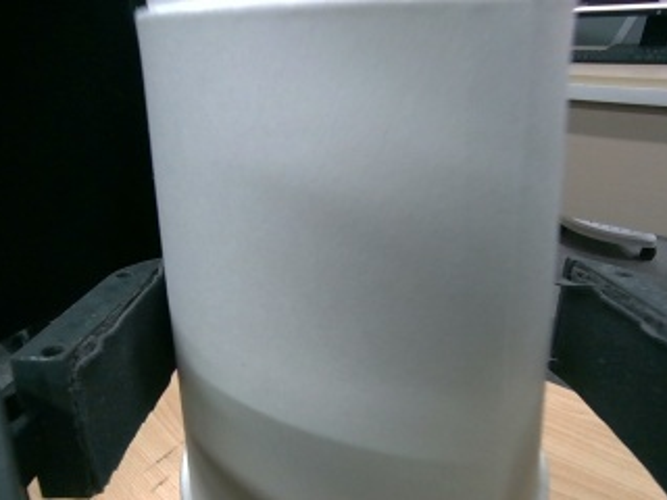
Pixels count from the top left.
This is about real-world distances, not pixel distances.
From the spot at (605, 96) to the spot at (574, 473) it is 113 cm.
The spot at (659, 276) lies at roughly 162 cm from the camera.
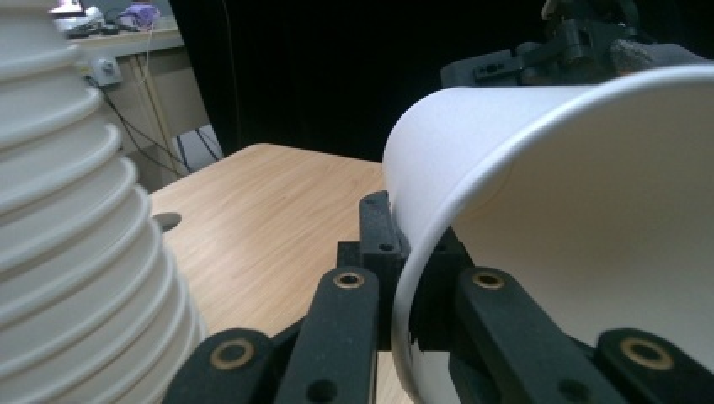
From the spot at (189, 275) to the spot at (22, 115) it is 28 cm.
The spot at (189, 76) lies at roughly 153 cm from the camera.
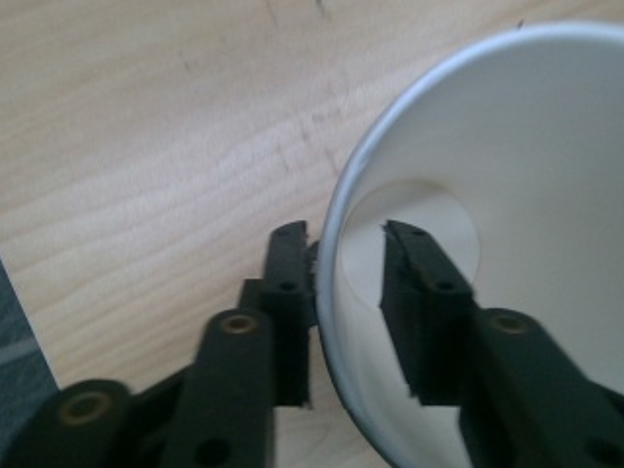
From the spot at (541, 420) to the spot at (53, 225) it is 20 cm.
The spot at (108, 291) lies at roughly 19 cm from the camera.
